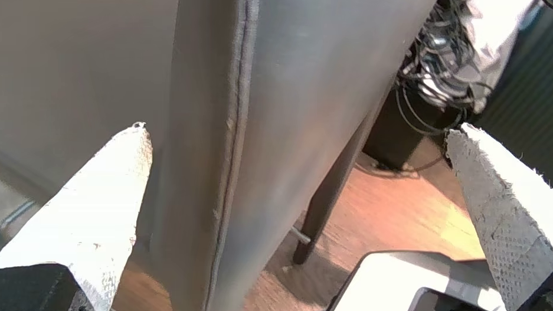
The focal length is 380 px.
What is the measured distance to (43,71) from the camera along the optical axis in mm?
300

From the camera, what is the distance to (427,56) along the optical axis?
841mm

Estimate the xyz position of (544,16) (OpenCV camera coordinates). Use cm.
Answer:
(54.5, -28.2, 78.8)

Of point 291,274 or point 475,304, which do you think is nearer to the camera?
point 475,304

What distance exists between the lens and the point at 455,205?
1089 mm

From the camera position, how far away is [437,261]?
2.007 feet

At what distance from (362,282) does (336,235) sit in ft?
1.186

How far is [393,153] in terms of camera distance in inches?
40.01

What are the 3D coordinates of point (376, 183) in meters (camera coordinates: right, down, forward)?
(0.275, 0.077, 1.070)

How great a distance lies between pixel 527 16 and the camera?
0.807m

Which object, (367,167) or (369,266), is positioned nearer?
(369,266)

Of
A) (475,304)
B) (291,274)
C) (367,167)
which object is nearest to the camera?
(475,304)

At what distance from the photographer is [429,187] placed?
1.110m

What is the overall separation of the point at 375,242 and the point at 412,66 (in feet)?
1.387

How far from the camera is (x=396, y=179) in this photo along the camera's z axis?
1097mm

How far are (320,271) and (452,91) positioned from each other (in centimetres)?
49.6

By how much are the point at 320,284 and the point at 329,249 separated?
9.3 cm

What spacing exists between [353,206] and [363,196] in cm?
4.8

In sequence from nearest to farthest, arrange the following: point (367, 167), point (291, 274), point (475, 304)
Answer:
point (475, 304), point (291, 274), point (367, 167)

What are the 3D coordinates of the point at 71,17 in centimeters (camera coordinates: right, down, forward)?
(-19.2, -12.9, 35.2)

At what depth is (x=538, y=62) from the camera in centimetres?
83.8

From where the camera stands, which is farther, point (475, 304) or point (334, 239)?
point (334, 239)

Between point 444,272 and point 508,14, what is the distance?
0.573 m
